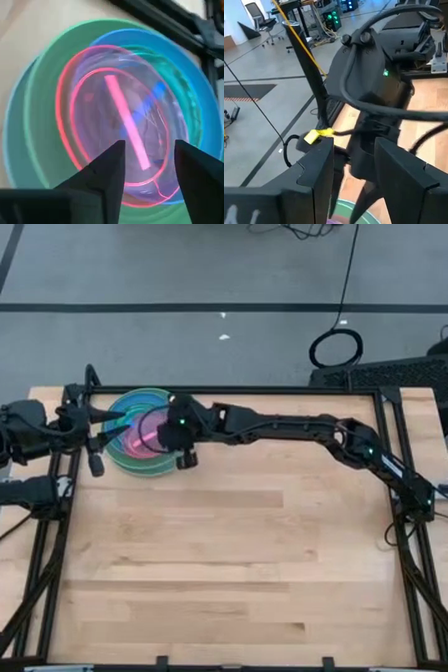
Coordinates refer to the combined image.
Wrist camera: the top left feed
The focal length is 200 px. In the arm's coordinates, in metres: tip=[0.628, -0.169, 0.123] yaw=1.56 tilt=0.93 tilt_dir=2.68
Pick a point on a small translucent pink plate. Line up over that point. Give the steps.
Small translucent pink plate: at (97, 93)
Where the gripper would land: (81, 175)
Offset right in the picture ≈ -0.008 m (measured in the arm's xy plane; from this camera angle, the point appears right of the landing spot)
Offset up in the picture ≈ 0.065 m
Picture right, in the arm's axes = (cos(yaw), sin(yaw)) = (cos(1.56), sin(1.56)) = (0.011, 1.000)
Picture up, in the arm's axes = (-sin(yaw), cos(yaw)) = (-1.000, 0.011)
Move = offset right · picture right + offset up · picture up = -0.008 · (0.011, 1.000) + 0.065 · (-1.000, 0.011) = (-0.065, -0.007) m
New position = tip + move = (0.628, -0.169) + (-0.065, -0.007) = (0.563, -0.176) m
Length of the move = √((-0.065)² + (-0.007)²) = 0.065 m
Lined up before moving (within 0.02 m)? 0.065 ≥ 0.02, so no
